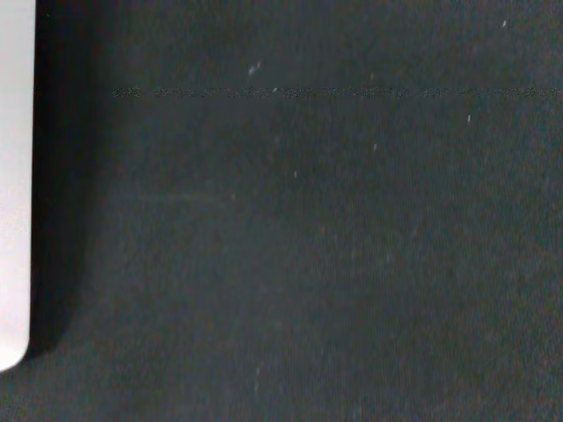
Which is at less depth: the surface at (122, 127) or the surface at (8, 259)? The surface at (8, 259).
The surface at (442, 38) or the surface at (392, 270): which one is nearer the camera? The surface at (392, 270).
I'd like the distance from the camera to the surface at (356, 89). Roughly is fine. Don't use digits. One hundred seventy-three millimetres.
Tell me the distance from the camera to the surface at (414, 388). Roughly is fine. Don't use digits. One hundred thirty-one millimetres.
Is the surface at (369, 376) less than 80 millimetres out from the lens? No.
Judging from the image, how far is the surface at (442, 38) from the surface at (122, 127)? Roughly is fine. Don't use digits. One hundred twenty-two millimetres.
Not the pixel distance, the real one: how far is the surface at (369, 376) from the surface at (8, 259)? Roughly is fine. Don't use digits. One hundred twenty-four millimetres.
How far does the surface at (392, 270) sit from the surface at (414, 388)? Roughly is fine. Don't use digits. Thirty millimetres.
